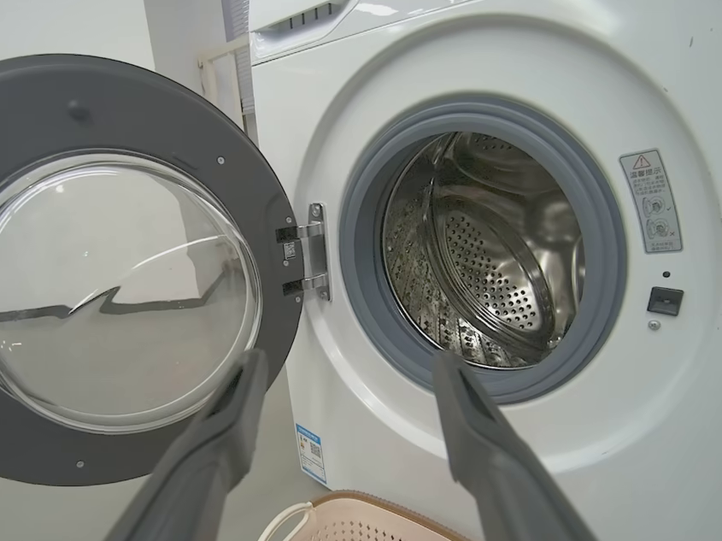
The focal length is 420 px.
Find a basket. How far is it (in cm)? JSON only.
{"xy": [354, 526], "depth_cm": 56.9}
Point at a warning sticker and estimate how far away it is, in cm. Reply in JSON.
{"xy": [642, 164], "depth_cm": 31.2}
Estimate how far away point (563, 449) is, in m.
0.421
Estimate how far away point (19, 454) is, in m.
0.412
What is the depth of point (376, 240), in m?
0.578
